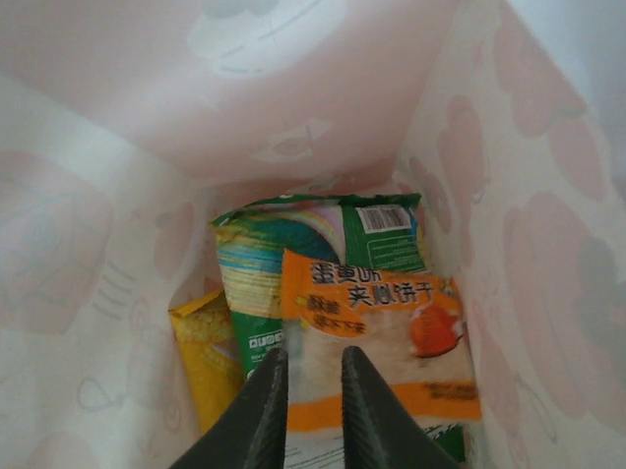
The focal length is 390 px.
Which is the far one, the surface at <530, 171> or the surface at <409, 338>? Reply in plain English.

The surface at <409, 338>, I'd say.

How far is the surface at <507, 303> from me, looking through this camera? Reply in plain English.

Approximately 12.9 cm.

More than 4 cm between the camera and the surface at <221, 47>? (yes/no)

Yes

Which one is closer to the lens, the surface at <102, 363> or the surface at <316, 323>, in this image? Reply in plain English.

The surface at <102, 363> is nearer.

